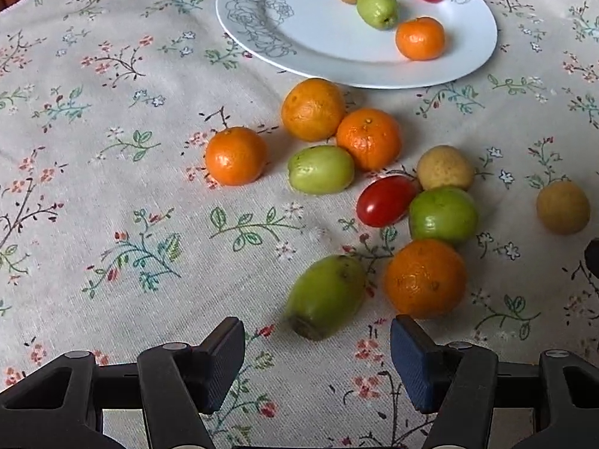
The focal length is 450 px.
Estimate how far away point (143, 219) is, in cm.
20.9
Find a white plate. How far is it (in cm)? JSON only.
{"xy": [277, 6], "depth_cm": 30.2}
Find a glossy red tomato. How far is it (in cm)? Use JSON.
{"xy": [383, 201], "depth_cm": 20.3}
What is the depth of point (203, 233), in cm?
20.6
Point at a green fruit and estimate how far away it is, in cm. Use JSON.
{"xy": [327, 295], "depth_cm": 16.9}
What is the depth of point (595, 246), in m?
0.181
